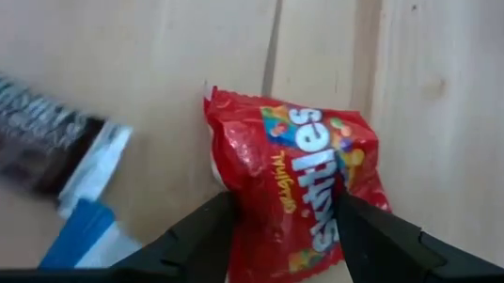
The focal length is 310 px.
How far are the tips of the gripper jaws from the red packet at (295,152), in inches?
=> 1.1 inches
